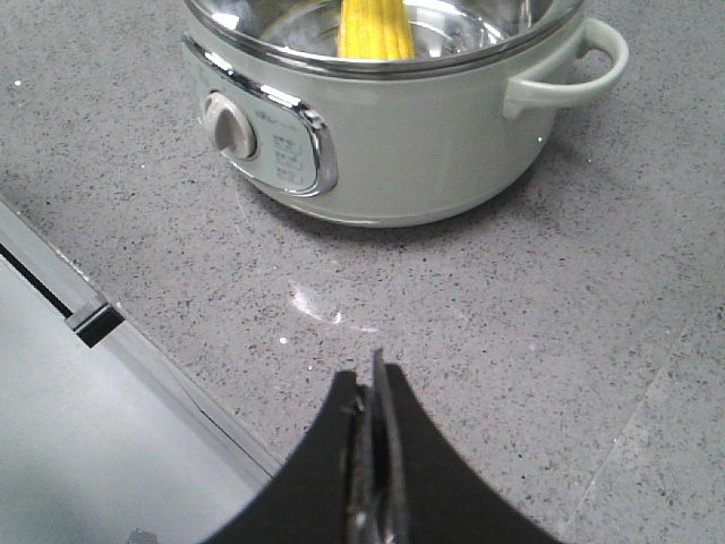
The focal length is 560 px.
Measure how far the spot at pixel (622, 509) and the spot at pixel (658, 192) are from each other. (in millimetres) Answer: around 220 mm
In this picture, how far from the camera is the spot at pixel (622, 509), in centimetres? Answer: around 27.7 cm
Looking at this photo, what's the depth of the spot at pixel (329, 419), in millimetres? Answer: around 91 mm
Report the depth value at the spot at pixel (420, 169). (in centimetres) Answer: around 30.7 cm
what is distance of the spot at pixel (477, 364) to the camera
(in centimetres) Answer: around 32.2 cm
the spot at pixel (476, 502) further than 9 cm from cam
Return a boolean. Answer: false
